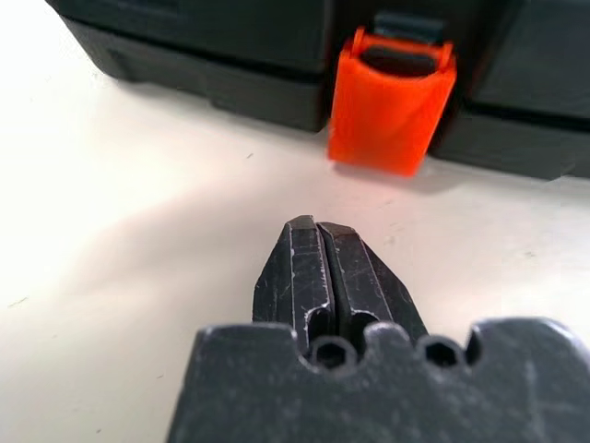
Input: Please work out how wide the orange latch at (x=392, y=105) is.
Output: 1.1 inches
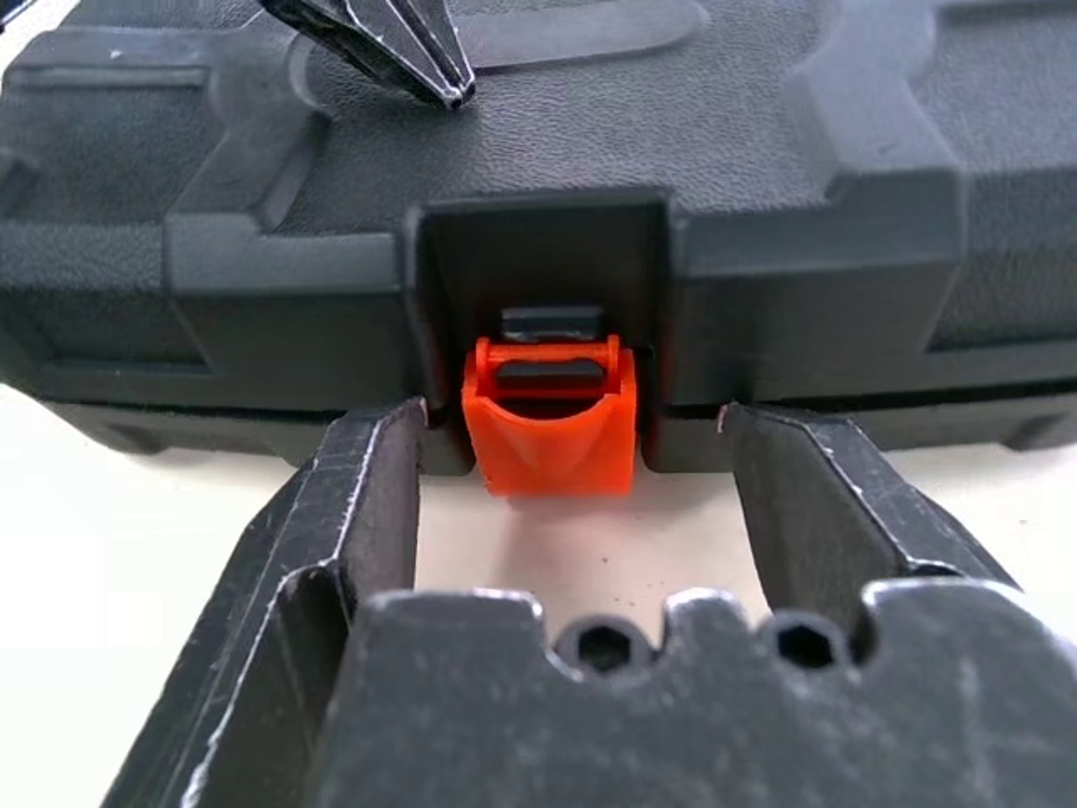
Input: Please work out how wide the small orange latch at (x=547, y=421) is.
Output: 1.0 inches
